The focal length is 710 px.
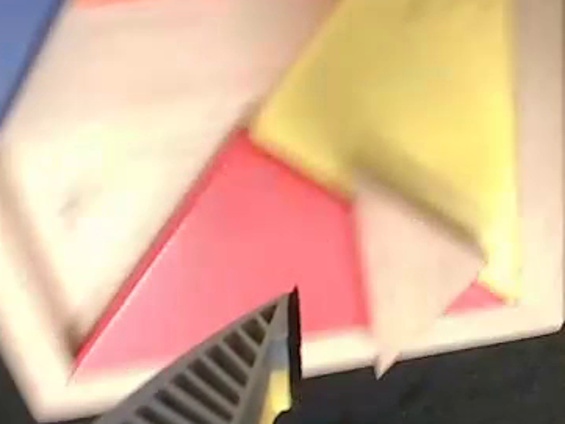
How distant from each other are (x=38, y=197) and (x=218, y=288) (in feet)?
0.139

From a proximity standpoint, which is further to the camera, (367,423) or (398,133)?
(367,423)

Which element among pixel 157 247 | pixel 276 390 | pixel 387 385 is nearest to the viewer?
pixel 276 390

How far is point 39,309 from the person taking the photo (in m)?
0.165

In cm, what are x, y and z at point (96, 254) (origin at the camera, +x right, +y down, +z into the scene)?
(-4.1, 0.9, 16.1)

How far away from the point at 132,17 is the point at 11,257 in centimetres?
6.0

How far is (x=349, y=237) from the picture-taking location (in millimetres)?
153

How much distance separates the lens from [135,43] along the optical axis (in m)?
0.138

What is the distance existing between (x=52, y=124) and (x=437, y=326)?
0.096m

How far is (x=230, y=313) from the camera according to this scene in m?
0.163

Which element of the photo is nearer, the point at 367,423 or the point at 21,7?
the point at 21,7

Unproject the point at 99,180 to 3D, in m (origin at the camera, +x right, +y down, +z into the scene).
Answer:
(-0.038, -0.007, 0.153)

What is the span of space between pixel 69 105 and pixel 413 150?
0.229ft

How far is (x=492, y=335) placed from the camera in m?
0.168

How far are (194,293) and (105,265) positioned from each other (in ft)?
0.069

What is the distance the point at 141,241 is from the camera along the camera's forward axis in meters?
0.160

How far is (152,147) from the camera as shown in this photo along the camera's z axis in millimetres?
149

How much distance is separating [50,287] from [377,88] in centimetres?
8.4

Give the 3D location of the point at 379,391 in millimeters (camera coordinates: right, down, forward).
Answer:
(25, 47, 184)

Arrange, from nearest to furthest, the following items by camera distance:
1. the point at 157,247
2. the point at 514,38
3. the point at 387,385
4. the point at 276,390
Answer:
1. the point at 276,390
2. the point at 514,38
3. the point at 157,247
4. the point at 387,385

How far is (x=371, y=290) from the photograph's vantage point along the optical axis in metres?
0.160

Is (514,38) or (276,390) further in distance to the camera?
(514,38)

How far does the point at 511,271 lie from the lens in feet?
0.523
